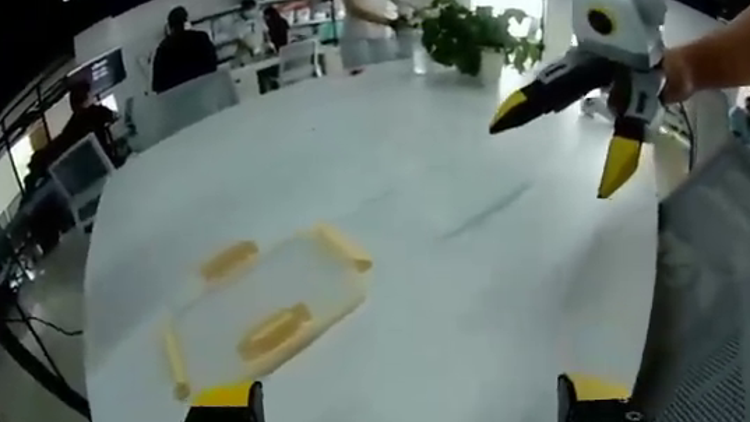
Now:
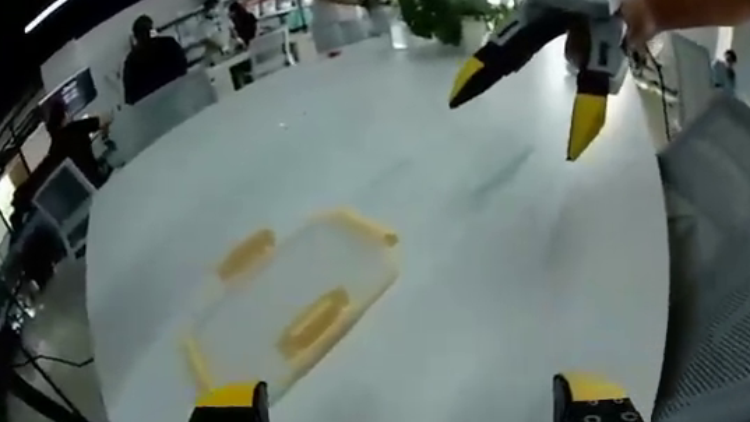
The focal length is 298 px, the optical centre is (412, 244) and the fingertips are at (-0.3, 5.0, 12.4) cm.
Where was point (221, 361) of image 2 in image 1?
[192, 354]
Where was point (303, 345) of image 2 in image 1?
[263, 351]
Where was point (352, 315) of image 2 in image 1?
[314, 330]
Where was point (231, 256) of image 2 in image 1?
[215, 260]
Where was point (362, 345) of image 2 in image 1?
[322, 358]
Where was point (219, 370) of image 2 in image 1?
[190, 363]
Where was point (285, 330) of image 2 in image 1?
[247, 335]
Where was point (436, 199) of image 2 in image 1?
[419, 229]
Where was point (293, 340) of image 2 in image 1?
[253, 345]
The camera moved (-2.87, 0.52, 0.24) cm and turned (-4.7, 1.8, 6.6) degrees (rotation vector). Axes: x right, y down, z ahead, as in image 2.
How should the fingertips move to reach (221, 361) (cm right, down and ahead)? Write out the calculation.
Match in image 1: (192, 354)
Lens distortion: too large to triangulate
Estimated depth ≈ 18.3 cm
Right of the camera ≈ -14.9 cm
Down from the camera ≈ 9.0 cm
Offset = (right, down, depth) − fingertips = (-14.9, 9.0, 18.3) − (-0.3, 5.0, 12.4) = (-14.6, 4.0, 5.9) cm
Would the fingertips close on that exact spot? no
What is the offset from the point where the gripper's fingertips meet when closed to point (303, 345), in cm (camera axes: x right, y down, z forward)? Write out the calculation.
Match in image 1: (263, 351)
Lens distortion: too large to triangulate
Estimated depth ≈ 17.0 cm
Right of the camera ≈ -6.8 cm
Down from the camera ≈ 6.3 cm
Offset = (right, down, depth) − fingertips = (-6.8, 6.3, 17.0) − (-0.3, 5.0, 12.4) = (-6.5, 1.3, 4.6) cm
Would the fingertips close on that exact spot? no
